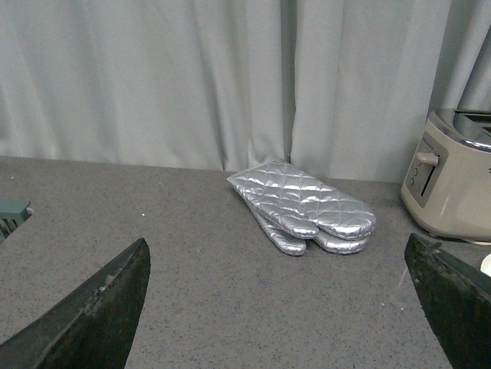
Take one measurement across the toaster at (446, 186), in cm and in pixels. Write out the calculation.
Actual size ≈ 22.5 cm
Endpoints: (446, 109), (446, 236)
Size in the image = 236 − 109 = 127 px
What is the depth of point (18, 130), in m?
0.700
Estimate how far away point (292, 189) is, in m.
0.588
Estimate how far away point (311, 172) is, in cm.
68.5
